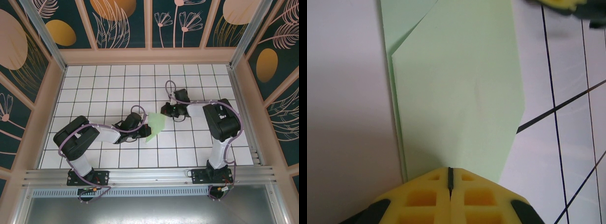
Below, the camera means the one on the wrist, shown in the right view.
Give me the side offset to the folded sheet @ (458, 86), measured from the fingertips.
Answer: 4 mm to the right.
In the end effector's frame, where vertically is the folded sheet @ (458, 86) compared with the gripper's line of pointing?
Answer: 36 mm up.
